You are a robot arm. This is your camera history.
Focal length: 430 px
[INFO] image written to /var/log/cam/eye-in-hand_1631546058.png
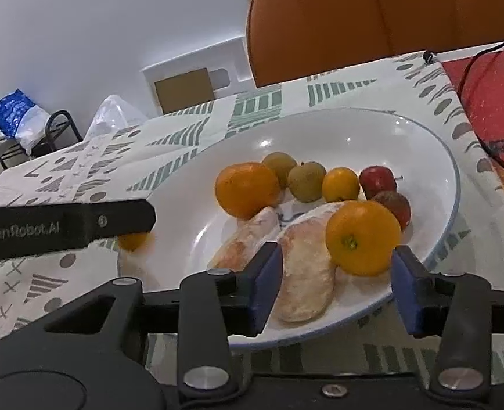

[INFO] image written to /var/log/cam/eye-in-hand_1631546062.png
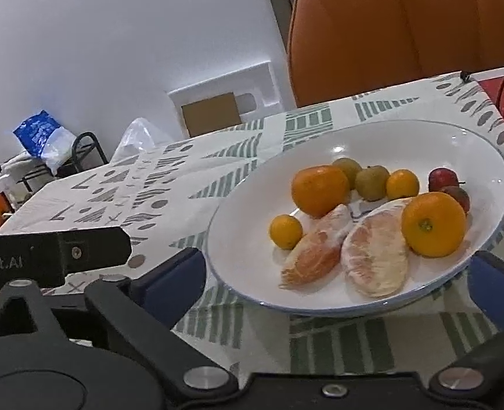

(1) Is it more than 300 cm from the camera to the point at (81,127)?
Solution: no
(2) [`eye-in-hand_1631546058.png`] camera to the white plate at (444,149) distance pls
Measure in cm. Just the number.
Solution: 22.7
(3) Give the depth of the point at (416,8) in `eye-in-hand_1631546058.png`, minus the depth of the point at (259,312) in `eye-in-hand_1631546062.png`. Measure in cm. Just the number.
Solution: 37.7
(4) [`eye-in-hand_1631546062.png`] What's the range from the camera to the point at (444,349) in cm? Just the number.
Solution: 19.9
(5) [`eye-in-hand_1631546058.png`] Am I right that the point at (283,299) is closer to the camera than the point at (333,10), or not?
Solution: yes
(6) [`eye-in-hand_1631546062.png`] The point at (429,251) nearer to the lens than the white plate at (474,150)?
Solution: yes
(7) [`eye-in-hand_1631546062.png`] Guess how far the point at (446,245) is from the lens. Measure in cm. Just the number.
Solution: 23.0
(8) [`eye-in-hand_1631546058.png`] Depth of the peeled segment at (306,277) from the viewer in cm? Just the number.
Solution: 22.1
